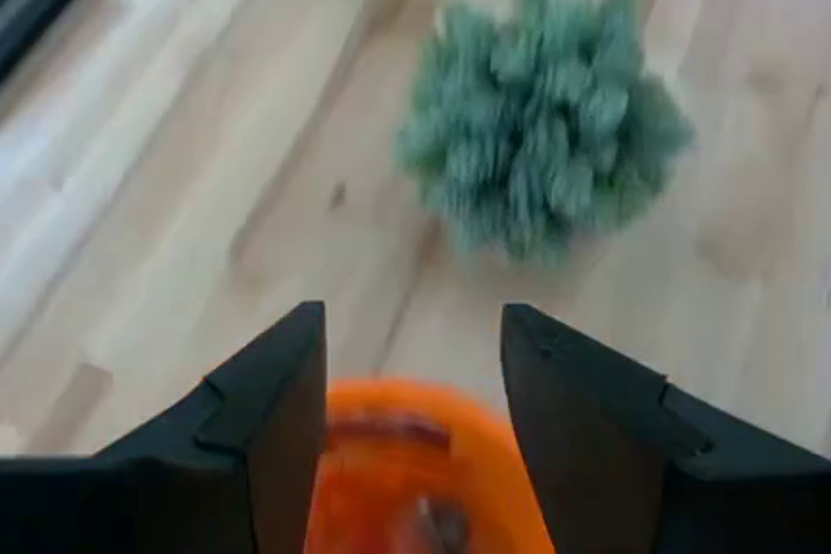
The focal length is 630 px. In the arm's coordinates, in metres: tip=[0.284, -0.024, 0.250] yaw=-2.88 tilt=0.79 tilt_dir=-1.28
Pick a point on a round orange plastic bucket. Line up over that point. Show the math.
Round orange plastic bucket: at (424, 493)
Going straight down, the gripper lands at: (400, 434)
Offset right in the picture ≈ 0.012 m
Offset up in the picture ≈ -0.020 m
Picture right, in the arm's axes = (cos(yaw), sin(yaw)) = (cos(-2.88), sin(-2.88)) = (-0.966, -0.259)
Picture up, in the arm's axes = (-sin(yaw), cos(yaw)) = (0.259, -0.966)
Move = offset right * picture right + offset up * picture up = 0.012 * (-0.966, -0.259) + (-0.020) * (0.259, -0.966) = (-0.017, 0.016) m
Target = tip + move = (0.284, -0.024) + (-0.017, 0.016) = (0.267, -0.008) m
Length of the move = sqrt((-0.017)^2 + 0.016^2) = 0.023 m
Lined up before moving (within 0.02 m)? 0.023 >= 0.02, so no
